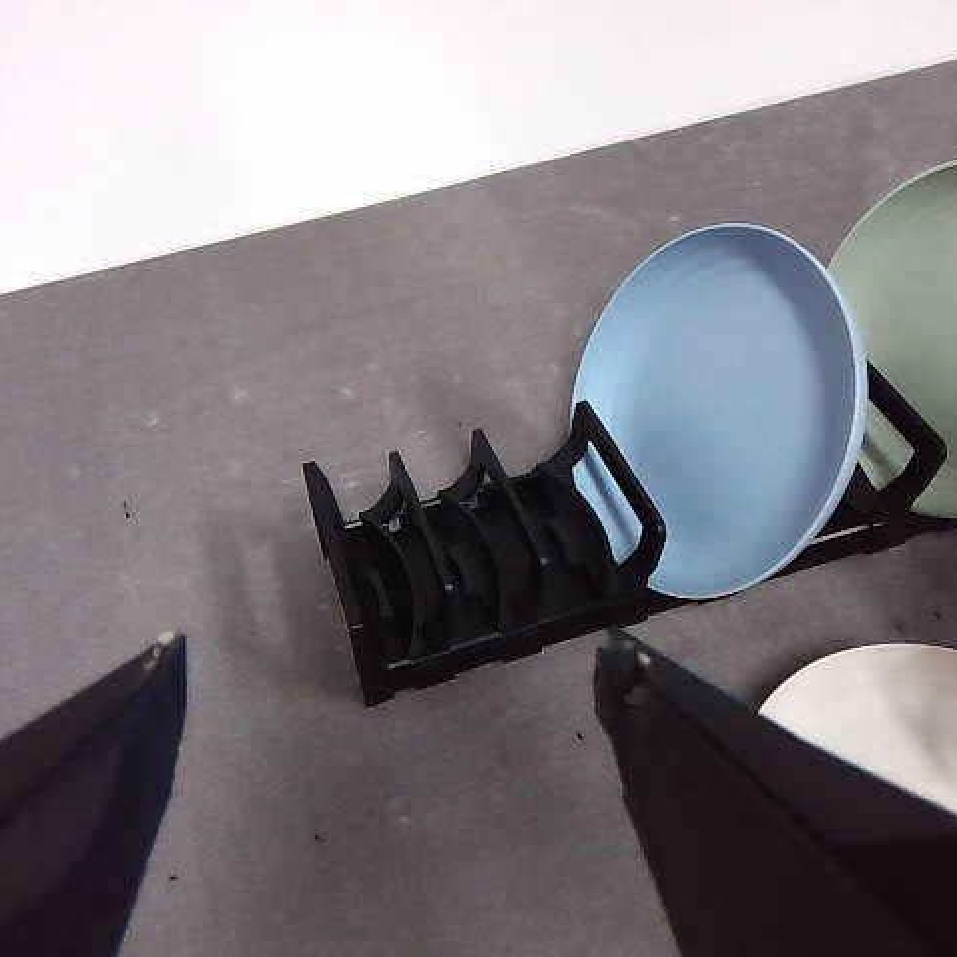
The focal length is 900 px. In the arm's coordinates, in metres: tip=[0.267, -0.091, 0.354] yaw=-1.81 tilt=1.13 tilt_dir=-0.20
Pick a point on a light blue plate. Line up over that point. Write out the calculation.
Light blue plate: pixel (716, 407)
Where the gripper would land: below the picture
Gap right in the picture ≈ 0.163 m
Gap up in the picture ≈ 0.311 m
Picture right, in the arm's axes = (cos(yaw), sin(yaw)) = (cos(-1.81), sin(-1.81)) = (-0.237, -0.972)
Picture up, in the arm's axes = (-sin(yaw), cos(yaw)) = (0.972, -0.237)
Move = gap right × picture right + gap up × picture up = 0.163 × (-0.237, -0.972) + 0.311 × (0.972, -0.237) = (0.264, -0.232) m
New position = tip + move = (0.267, -0.091) + (0.264, -0.232) = (0.531, -0.323) m
Length of the move = √(0.264² + (-0.232)²) = 0.351 m
Already lined up (within 0.02 m)? 0.351 ≥ 0.02, so no
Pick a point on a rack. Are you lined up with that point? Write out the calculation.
Rack: pixel (499, 561)
Where the gripper would land: below the picture
Gap right in the picture ≈ 0.037 m
Gap up in the picture ≈ 0.264 m
Picture right, in the arm's axes = (cos(yaw), sin(yaw)) = (cos(-1.81), sin(-1.81)) = (-0.237, -0.972)
Picture up, in the arm's axes = (-sin(yaw), cos(yaw)) = (0.972, -0.237)
Move = gap right × picture right + gap up × picture up = 0.037 × (-0.237, -0.972) + 0.264 × (0.972, -0.237) = (0.248, -0.099) m
New position = tip + move = (0.267, -0.091) + (0.248, -0.099) = (0.515, -0.190) m
Length of the move = √(0.248² + (-0.099)²) = 0.267 m
Lined up (within 0.02 m)? 0.267 ≥ 0.02, so no
